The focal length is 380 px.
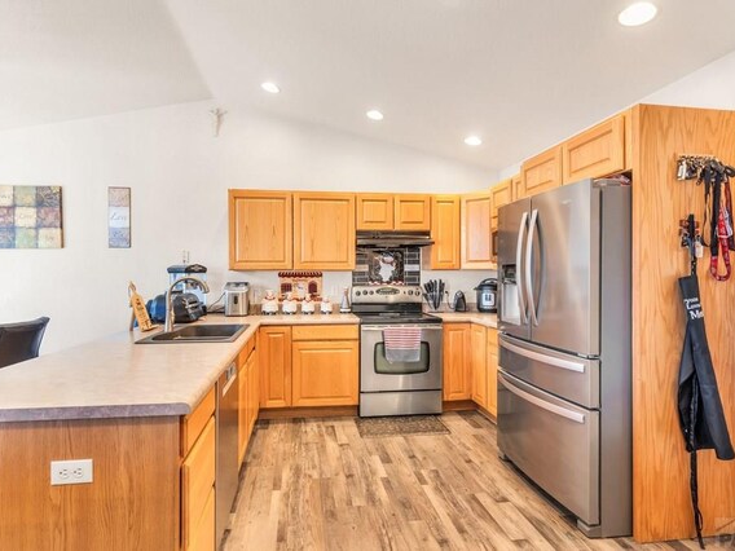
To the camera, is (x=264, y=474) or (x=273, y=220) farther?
(x=273, y=220)

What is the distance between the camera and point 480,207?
370 cm

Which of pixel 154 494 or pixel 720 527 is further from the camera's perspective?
pixel 720 527

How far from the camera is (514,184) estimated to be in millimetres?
3104

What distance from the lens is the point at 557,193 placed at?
6.64 ft

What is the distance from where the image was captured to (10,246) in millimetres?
3464

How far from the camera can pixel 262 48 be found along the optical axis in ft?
8.63

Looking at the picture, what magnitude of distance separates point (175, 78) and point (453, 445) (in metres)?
3.73

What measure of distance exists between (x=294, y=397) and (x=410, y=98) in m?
2.63

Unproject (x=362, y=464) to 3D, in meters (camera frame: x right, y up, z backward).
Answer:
(-0.04, -1.26, -2.53)

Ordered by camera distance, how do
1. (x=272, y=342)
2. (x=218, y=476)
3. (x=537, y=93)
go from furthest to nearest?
(x=272, y=342) > (x=537, y=93) > (x=218, y=476)

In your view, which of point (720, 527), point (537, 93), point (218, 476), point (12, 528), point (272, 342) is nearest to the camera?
point (12, 528)

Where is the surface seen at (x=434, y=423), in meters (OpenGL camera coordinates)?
(0.56, -1.26, -3.26)

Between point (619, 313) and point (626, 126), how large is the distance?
891 millimetres

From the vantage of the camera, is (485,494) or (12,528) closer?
(12,528)

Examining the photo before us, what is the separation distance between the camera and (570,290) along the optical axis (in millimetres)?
1941

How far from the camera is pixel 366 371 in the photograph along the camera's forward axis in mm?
3309

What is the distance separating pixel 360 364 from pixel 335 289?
3.02ft

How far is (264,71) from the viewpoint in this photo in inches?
117

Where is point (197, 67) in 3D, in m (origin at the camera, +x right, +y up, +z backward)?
(-1.42, 1.73, -3.11)

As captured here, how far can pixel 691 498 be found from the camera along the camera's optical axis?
1.84 metres

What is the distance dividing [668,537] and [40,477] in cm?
255

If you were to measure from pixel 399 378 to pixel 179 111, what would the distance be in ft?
10.9
